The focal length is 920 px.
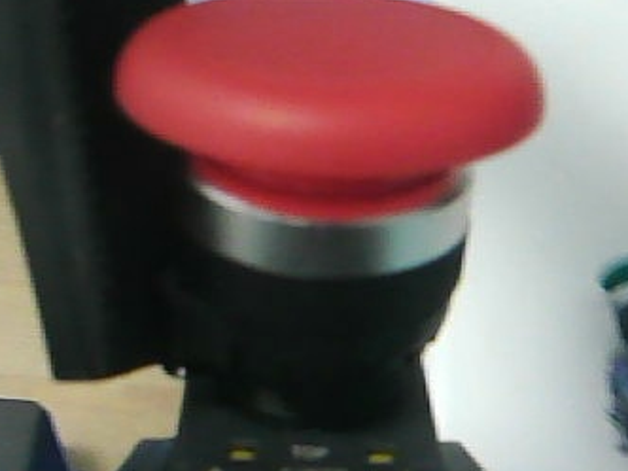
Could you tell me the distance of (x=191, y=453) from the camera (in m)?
0.096

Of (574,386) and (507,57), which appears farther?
(574,386)

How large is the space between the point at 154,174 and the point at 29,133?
1.4 cm

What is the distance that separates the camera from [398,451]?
0.098m

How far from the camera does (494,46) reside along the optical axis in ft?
0.306

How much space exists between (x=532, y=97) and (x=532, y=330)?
1.017ft

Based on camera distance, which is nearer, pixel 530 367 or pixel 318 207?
pixel 318 207

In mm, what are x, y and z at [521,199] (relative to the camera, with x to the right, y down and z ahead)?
(93, -16, 419)

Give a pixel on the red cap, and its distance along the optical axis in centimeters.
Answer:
[326, 78], 8.4 centimeters

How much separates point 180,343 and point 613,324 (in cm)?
32.6

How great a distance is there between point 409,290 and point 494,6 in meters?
0.387

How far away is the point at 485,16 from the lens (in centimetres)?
45.1

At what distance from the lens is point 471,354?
38.0cm

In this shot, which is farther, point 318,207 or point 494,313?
point 494,313

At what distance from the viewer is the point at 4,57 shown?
8.6cm

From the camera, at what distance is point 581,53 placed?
1.473 ft

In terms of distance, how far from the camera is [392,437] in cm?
10.0

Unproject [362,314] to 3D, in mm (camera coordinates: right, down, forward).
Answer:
(5, 8, 92)
